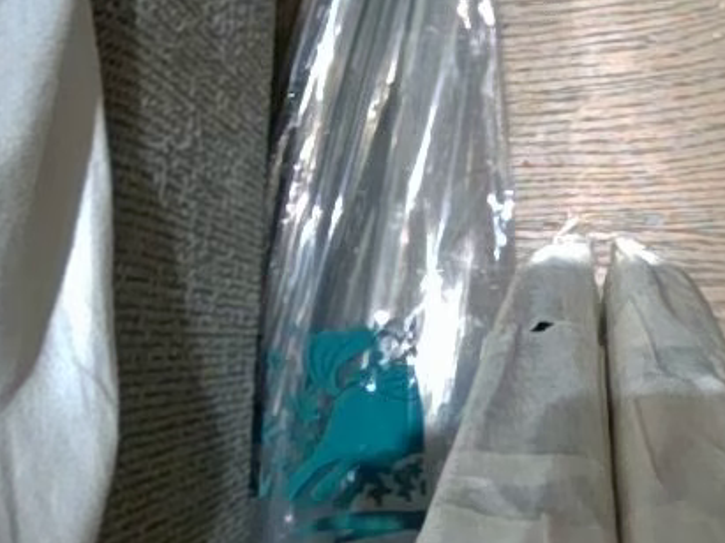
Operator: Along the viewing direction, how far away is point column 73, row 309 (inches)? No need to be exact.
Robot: 11
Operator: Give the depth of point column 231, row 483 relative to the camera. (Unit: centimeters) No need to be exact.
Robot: 47
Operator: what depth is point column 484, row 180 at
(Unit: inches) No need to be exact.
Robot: 23
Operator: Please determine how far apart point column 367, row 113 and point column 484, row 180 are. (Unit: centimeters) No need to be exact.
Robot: 7
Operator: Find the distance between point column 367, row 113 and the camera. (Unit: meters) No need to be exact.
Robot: 0.58
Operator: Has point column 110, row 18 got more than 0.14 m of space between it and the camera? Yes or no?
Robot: Yes
